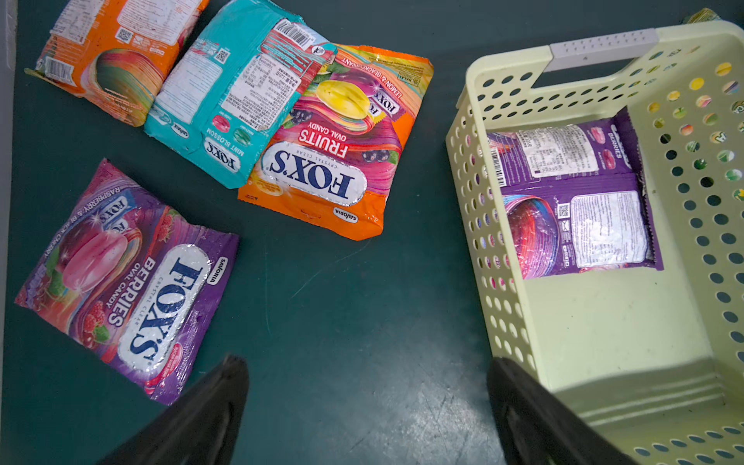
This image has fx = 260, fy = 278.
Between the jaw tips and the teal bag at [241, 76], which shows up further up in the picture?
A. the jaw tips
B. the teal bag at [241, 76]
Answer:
B
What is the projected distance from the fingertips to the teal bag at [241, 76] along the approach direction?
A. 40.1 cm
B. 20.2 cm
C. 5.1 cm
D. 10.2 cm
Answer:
B
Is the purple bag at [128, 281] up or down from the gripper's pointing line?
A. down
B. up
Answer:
A
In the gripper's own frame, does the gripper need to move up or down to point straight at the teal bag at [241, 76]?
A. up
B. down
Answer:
A
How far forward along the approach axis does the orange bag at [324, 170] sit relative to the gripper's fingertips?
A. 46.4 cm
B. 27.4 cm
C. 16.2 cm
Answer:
C
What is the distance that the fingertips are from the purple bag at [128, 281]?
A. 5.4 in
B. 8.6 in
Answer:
B
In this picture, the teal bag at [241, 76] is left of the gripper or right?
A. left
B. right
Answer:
A
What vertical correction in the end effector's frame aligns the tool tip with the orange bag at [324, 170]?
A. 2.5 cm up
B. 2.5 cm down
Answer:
A
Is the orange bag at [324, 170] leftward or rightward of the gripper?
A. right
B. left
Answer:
B
